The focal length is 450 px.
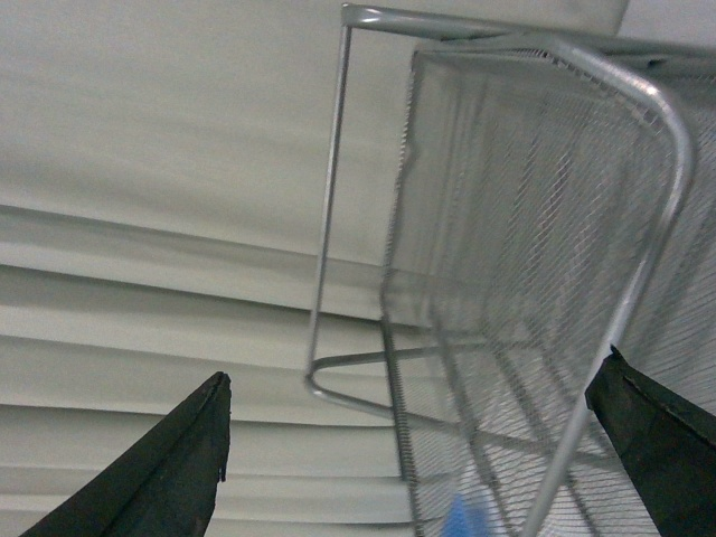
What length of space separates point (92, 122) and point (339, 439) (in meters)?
0.470

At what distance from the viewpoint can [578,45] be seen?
5.06 inches

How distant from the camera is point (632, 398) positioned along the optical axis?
87 mm

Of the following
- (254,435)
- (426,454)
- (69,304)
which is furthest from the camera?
(254,435)

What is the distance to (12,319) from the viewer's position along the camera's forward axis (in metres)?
0.466

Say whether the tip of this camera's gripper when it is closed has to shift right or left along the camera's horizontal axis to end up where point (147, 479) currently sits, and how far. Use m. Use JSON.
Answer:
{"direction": "left", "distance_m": 0.040}

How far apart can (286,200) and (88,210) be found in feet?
0.651

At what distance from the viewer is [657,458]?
0.082m

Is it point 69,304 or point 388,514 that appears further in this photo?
point 388,514

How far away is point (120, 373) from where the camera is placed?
52.6 centimetres

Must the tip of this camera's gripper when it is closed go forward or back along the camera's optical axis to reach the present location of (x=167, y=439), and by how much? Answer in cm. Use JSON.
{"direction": "back", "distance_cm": 2.4}

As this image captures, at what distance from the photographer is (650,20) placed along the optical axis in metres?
0.384

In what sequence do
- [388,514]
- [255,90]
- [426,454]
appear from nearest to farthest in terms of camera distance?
[426,454] → [255,90] → [388,514]

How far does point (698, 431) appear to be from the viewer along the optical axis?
0.073 metres

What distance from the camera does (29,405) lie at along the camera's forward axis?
538 mm

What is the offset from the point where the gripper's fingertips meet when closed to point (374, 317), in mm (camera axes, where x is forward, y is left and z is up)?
(417, -10, -28)

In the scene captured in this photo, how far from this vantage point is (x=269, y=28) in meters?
0.383

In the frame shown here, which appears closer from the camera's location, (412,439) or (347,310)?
(412,439)

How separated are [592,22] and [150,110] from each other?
1.377 ft

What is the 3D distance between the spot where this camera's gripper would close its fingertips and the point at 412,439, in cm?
24.0

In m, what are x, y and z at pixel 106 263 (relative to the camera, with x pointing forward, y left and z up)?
(0.463, 0.263, 0.011)

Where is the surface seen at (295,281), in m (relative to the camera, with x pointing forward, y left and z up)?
(0.494, 0.069, -0.008)

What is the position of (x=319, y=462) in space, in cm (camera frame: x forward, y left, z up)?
(61.8, 5.4, -26.3)

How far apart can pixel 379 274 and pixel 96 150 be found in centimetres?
30.8

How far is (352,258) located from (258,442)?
0.948 ft

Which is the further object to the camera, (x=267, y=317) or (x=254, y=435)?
(x=254, y=435)

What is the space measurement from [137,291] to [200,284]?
0.074m
